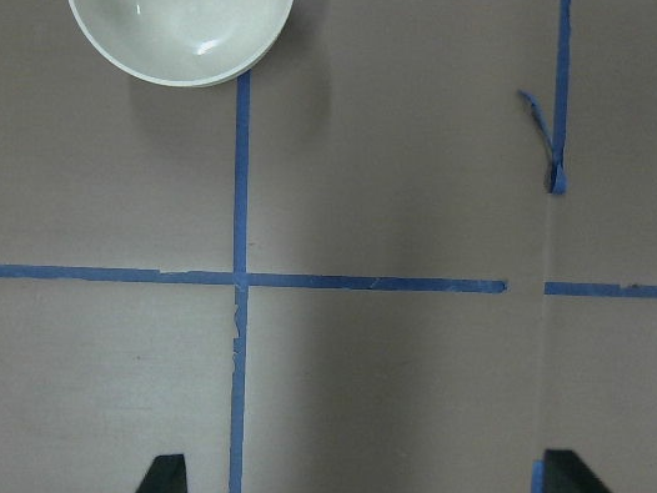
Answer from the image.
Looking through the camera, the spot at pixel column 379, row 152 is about 18 inches away.
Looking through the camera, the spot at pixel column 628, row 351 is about 18 inches away.
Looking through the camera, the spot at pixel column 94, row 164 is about 17 inches away.
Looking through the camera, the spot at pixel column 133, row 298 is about 18 inches away.
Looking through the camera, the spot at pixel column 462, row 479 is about 18 inches away.
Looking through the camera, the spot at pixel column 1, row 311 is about 18 inches away.
